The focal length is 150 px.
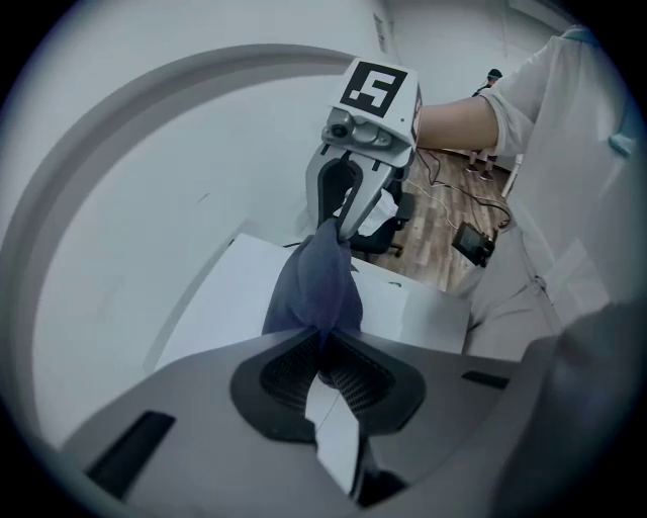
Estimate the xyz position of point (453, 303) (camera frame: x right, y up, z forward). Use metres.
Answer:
(0.365, -0.129, 0.341)

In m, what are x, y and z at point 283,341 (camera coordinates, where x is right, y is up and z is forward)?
(-0.022, -0.046, 0.076)

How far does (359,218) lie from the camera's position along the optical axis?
16.0 cm

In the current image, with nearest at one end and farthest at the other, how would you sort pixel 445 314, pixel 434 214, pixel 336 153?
pixel 336 153, pixel 445 314, pixel 434 214

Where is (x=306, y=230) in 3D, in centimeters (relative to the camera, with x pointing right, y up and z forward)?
(-13.5, 22.4, 124.5)

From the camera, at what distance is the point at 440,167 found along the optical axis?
176.7cm

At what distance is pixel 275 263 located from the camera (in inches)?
9.56

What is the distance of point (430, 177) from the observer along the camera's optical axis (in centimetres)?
168.9

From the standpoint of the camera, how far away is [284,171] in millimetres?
847

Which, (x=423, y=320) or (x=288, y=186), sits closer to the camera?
(x=423, y=320)

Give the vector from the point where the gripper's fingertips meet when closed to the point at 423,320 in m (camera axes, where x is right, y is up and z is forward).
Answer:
(0.255, -0.113, 0.232)

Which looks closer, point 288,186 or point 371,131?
point 371,131

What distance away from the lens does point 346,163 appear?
16.3cm

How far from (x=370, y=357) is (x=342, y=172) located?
199 millimetres

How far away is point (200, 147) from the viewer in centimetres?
43.4

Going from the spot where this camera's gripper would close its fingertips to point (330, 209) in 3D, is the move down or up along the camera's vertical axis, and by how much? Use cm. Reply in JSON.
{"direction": "up", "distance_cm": 11.5}

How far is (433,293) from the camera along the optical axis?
0.37 metres

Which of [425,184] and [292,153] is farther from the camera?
[425,184]

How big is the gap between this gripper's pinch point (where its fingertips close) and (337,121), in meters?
0.19

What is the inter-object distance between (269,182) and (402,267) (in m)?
1.14

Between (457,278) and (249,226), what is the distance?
1506 mm

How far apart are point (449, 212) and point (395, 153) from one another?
1813 millimetres

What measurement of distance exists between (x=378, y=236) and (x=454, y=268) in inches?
31.76

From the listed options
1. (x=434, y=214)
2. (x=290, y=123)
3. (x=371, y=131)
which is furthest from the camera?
(x=434, y=214)

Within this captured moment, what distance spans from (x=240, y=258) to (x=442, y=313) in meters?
0.50

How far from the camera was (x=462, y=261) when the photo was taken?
3.386 ft

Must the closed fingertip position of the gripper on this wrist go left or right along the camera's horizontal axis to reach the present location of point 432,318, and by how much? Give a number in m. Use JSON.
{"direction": "right", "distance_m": 0.282}
